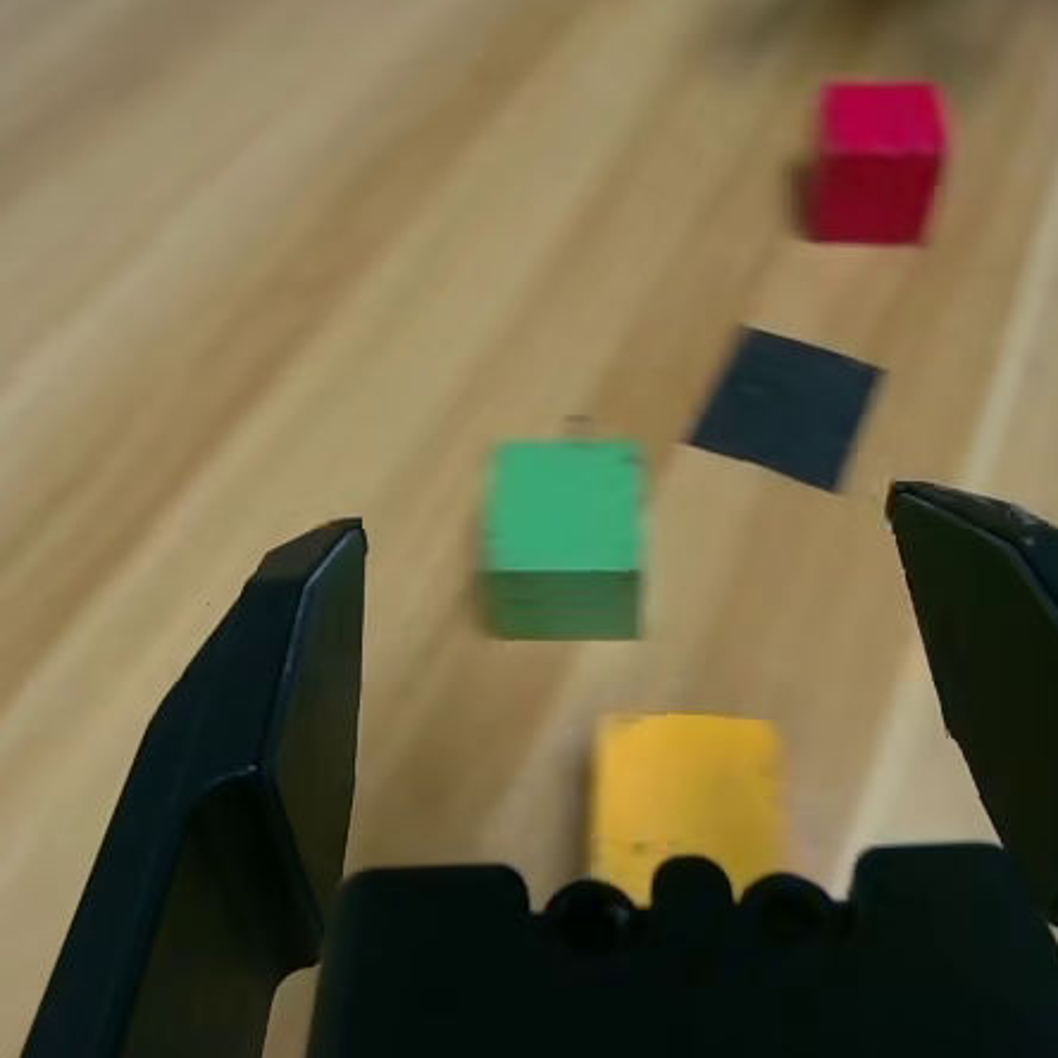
- Would a person facing the camera need to reach to their right to get the red block seen at x=878, y=170?
A. yes
B. no
- B.
- Suppose the red block seen at x=878, y=170 is centered in the frame; which way should the camera turn to center the yellow block seen at x=687, y=782 instead, left or right?
A. right
B. left
- B.
- Suppose a cable pulls the yellow block seen at x=687, y=782 and the red block seen at x=878, y=170 toward the lens at the same speed. Does the yellow block seen at x=687, y=782 arrive first?
A. yes
B. no
- A.
- Treating the picture as a map oriented with south at the top, which is further south: the red block seen at x=878, y=170 or the yellow block seen at x=687, y=782?
A. the red block
B. the yellow block
- A.
